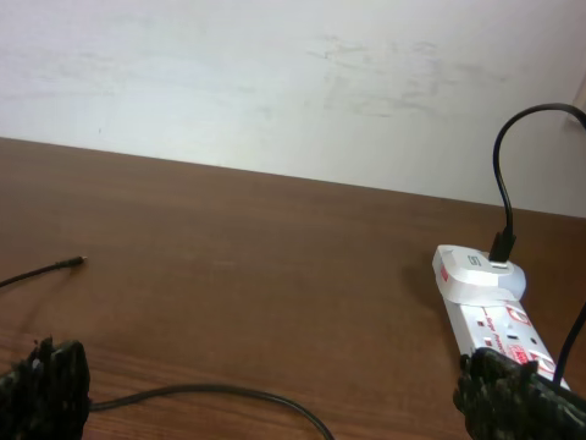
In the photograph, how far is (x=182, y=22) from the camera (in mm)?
541

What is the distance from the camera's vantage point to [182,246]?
0.433 meters

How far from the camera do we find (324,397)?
289mm

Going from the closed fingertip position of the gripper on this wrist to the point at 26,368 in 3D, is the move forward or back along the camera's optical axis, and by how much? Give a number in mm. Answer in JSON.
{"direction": "back", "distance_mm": 22}

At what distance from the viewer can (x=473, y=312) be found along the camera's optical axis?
0.351 meters

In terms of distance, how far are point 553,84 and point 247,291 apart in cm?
49.7

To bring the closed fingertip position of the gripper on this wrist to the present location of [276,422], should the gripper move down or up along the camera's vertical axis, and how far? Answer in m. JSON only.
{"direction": "down", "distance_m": 0.102}

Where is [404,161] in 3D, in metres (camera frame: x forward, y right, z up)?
(0.612, 0.171, 0.089)

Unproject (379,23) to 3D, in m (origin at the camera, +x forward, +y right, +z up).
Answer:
(0.524, 0.113, 0.259)

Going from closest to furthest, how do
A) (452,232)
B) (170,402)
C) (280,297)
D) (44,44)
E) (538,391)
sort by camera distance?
1. (538,391)
2. (170,402)
3. (280,297)
4. (452,232)
5. (44,44)

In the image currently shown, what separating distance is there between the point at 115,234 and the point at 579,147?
0.639 meters

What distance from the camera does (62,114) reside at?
61.4 centimetres

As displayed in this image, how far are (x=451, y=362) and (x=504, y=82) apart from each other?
406mm

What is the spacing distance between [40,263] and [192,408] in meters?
0.228

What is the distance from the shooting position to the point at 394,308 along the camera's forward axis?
38.5cm

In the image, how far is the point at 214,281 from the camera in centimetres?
38.7

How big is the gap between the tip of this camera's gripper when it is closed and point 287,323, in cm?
26.2

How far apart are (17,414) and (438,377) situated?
1.025ft

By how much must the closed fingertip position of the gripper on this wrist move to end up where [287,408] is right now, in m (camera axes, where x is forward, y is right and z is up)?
(0.182, -0.001, -0.098)

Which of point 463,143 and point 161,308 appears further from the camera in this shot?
point 463,143

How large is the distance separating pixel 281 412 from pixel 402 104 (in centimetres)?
45.3

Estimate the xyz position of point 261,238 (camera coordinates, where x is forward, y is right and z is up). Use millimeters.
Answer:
(465, -37, -22)

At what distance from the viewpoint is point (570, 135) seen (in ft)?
1.871

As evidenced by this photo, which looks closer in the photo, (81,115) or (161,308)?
(161,308)

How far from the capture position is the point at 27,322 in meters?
0.314

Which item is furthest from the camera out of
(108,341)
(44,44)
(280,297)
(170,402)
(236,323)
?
(44,44)

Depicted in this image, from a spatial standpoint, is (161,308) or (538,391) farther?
(161,308)
